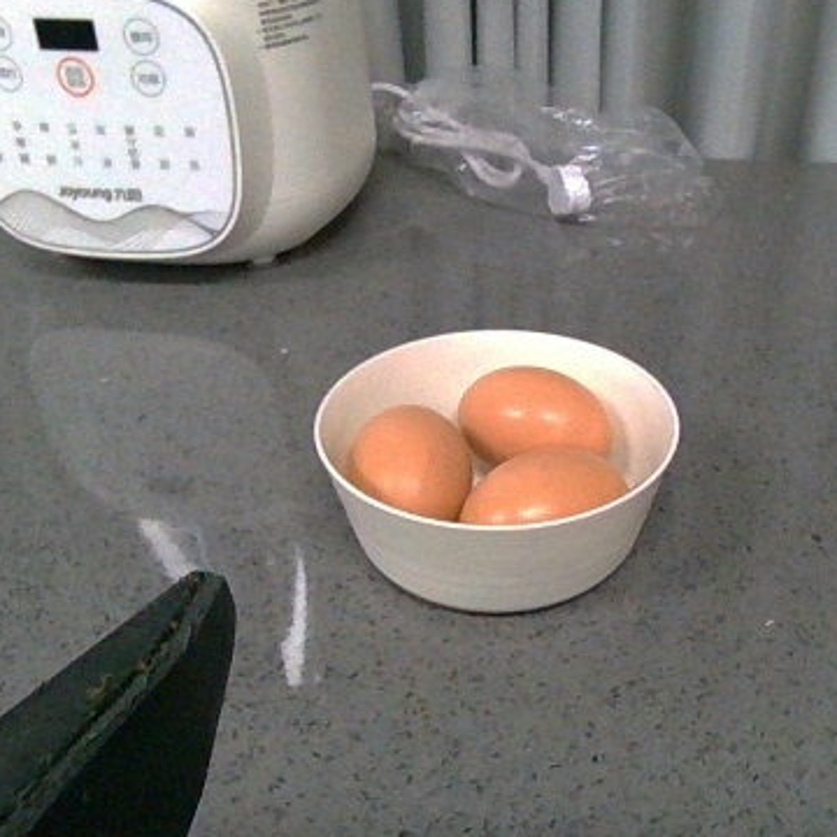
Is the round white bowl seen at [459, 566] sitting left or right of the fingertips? Left.
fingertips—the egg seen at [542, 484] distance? About 17.7 cm.
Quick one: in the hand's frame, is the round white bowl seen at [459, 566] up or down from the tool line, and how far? Down 11.0 cm.
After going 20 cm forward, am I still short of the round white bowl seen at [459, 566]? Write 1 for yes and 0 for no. 0
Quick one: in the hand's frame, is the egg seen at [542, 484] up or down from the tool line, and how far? Down 9.4 cm.
